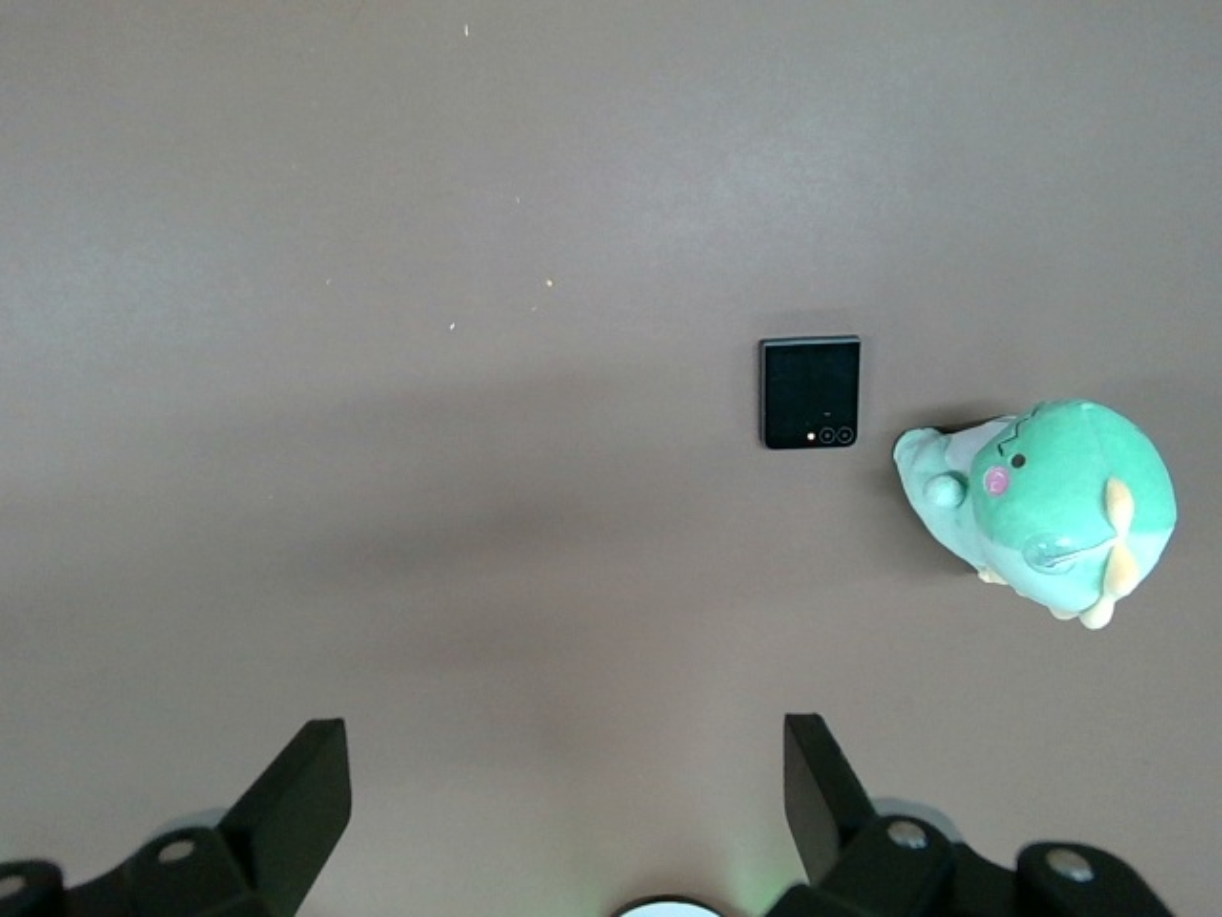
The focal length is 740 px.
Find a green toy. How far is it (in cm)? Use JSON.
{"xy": [1054, 497], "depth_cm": 40.5}
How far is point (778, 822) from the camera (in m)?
0.659
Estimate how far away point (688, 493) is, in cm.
58.7
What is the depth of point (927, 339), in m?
0.552
